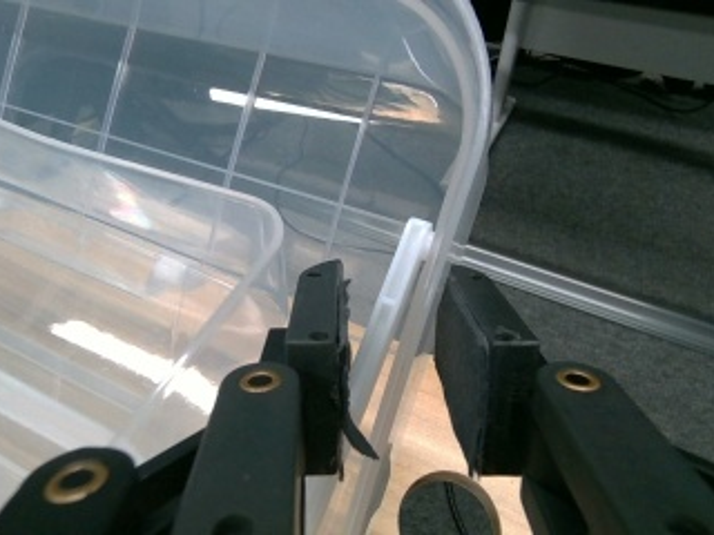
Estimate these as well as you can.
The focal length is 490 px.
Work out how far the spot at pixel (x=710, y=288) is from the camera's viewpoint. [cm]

111.0 cm

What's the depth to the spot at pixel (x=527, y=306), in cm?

109.6 cm

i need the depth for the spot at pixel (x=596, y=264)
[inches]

45.8 in

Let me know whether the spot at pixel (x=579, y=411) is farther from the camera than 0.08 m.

No

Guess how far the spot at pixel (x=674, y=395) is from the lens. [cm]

95.8 cm

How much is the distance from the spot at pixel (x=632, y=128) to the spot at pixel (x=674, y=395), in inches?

34.6 in

